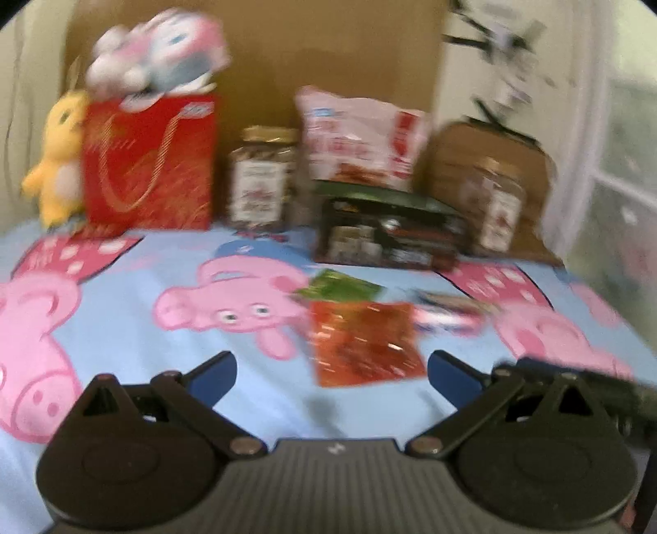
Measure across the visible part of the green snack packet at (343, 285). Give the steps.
Real span ≈ 7.9 cm
Edge pixels: (309, 283), (382, 289)
Apparent span = √((382 - 309)² + (289 - 283)²) = 73 px
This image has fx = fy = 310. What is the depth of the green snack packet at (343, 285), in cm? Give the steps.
Depth = focal length · real span / apparent span = 310 · 7.9 / 73 = 33.5 cm
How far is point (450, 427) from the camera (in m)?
0.064
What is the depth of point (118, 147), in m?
0.308
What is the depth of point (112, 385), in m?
0.069
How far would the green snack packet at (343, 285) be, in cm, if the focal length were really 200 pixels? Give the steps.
Depth = focal length · real span / apparent span = 200 · 7.9 / 73 = 21.6 cm
